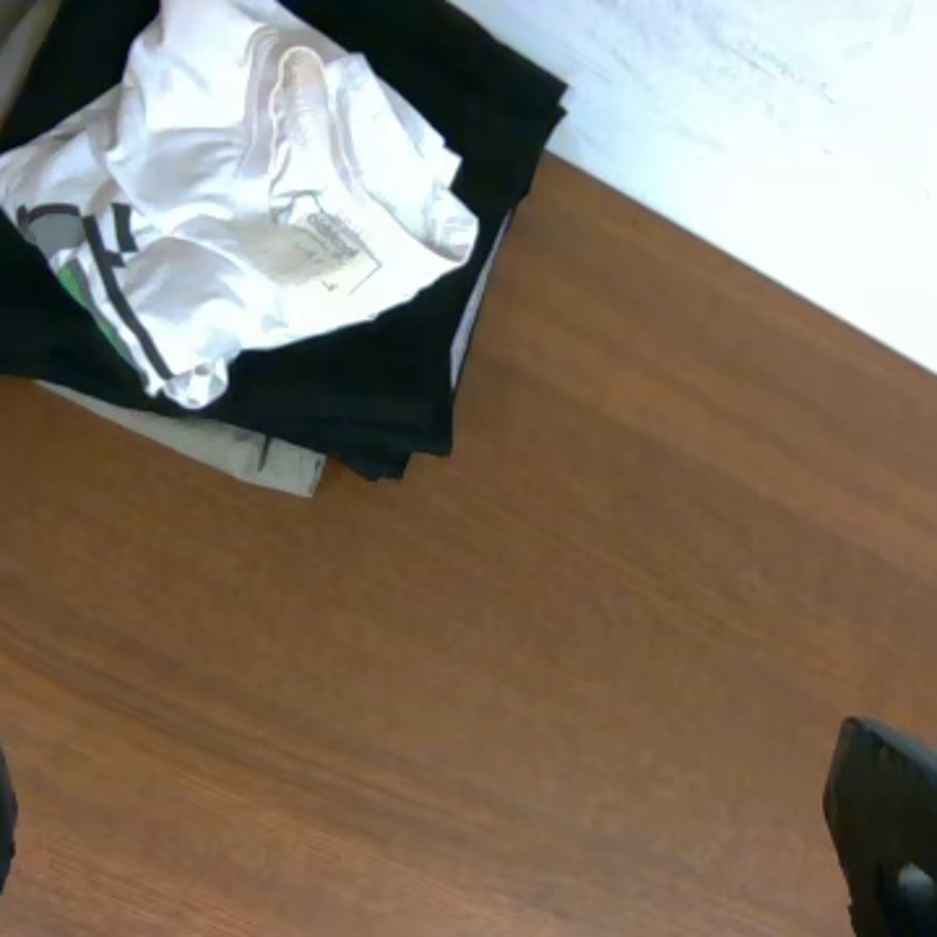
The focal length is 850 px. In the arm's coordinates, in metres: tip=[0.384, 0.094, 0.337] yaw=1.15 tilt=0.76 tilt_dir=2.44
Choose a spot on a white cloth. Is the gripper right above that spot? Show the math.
White cloth: at (243, 217)
Spot straight below the gripper: (239, 714)
Offset right in the image ≈ -0.018 m
Offset up in the image ≈ 0.234 m
Image right, in the arm's axes = (cos(yaw), sin(yaw)) = (cos(1.15), sin(1.15)) = (0.408, 0.913)
Image up, in the arm's axes = (-sin(yaw), cos(yaw)) = (-0.913, 0.408)
Move = offset right × image right + offset up × image up = -0.018 × (0.408, 0.913) + 0.234 × (-0.913, 0.408) = (-0.221, 0.079) m
New position = tip + move = (0.384, 0.094) + (-0.221, 0.079) = (0.163, 0.173) m
Length of the move = √((-0.221)² + 0.079²) = 0.235 m
Lined up (within 0.02 m)? 0.235 ≥ 0.02, so no
